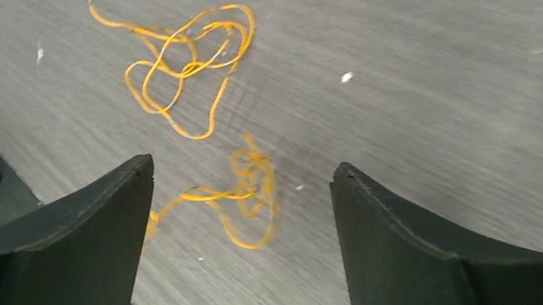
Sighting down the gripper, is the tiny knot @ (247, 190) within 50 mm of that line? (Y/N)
N
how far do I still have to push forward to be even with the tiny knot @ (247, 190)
39 mm
